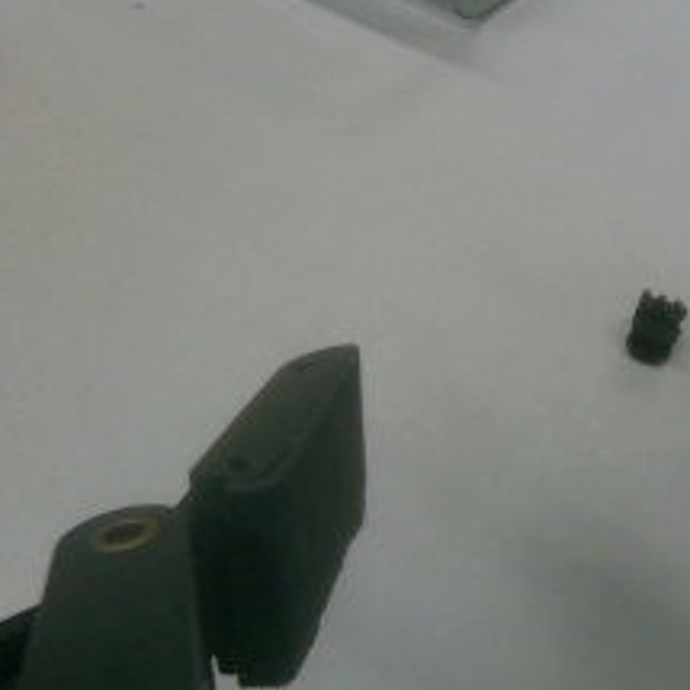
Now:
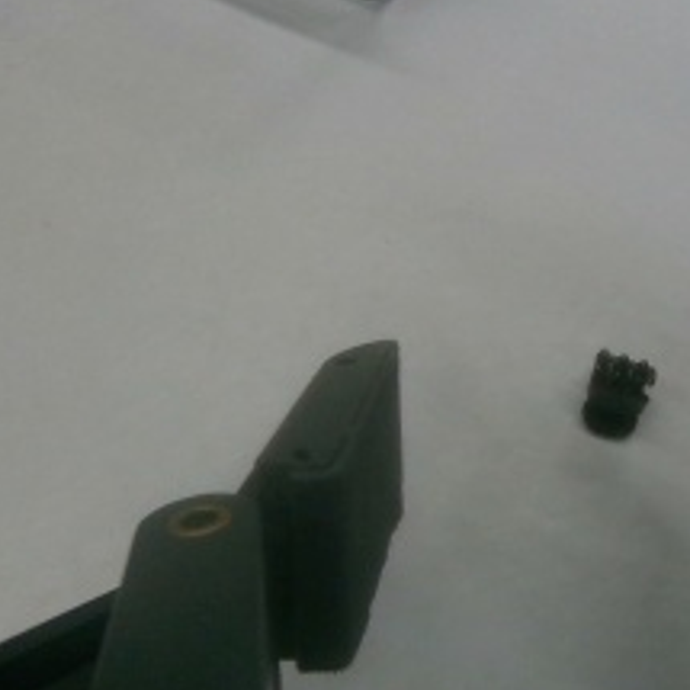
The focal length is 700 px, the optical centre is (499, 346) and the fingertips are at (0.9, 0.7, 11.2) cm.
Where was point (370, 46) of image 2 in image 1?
[468, 60]
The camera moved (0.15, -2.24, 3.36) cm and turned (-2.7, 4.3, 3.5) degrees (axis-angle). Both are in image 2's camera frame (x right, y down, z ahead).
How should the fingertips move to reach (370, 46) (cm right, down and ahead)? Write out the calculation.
Same point in image 1: (468, 60)
Lens distortion: small
Without the rotation = (468, 60) rotated by (2.7, -4.3, -3.5) degrees = (395, 23)
Disparity in x = 395 - 370 = 25 px
Pixels from centre = 395 - 499 = -104 px
Depth = (focal length * move right - pixels from centre * move ahead) / disparity = (700 * 0.15 - (-104) * 3.36) / 25 = (105 - (-349.44)) / 25 = 454.44 / 25 = 18.2 cm
Right of the camera = (x - centre x) * depth / focal length = (370 - 499) * 18.2 / 700 = -3.4 cm
Down from the camera = (y - centre y) * depth / focal length = (46 - 346) * 18.2 / 700 = -7.8 cm
Offset = (right, down, depth) - fingertips = (-3.4, -7.8, 18.2) - (0.9, 0.7, 11.2) = (-4.3, -8.5, 7.0) cm
Would closing now pinch that exact spot? no
